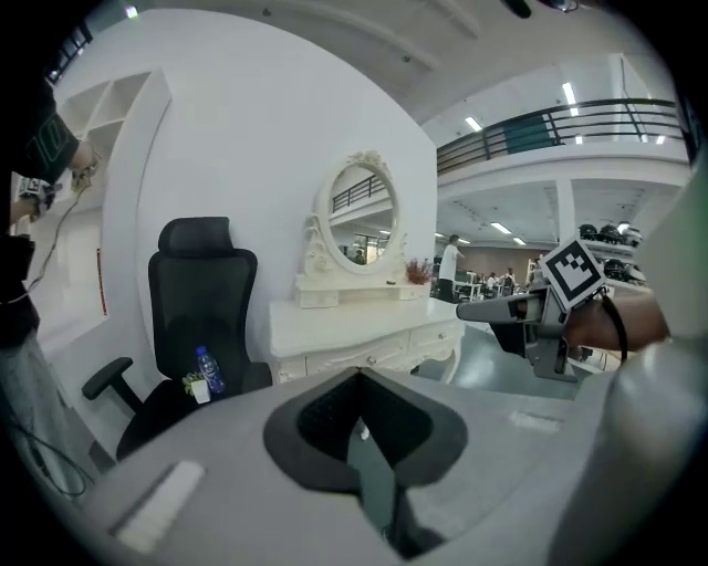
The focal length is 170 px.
Depth of the drawer located at 366,357 from the viewer? (Unit: centimeters) Close to 51.1 centimeters.
The point at 261,192 is how far from the point at 413,205? (Unit: centimeters) About 93.1 centimeters.
Tell me how much more distant the point at 368,207 is than the point at 261,192. (Unit: centimeters) My estimate is 24.4 centimeters.
The point at 368,207 is how far from the drawer located at 366,357? (Unit: centimeters) Best guess: 81.2 centimeters.
depth from camera for the point at 413,205
(Unit: centimeters) 105.2 centimeters or so.
From the camera, how far is the point at 451,210? (Unit: centimeters) Somewhere near 340.8 centimeters.
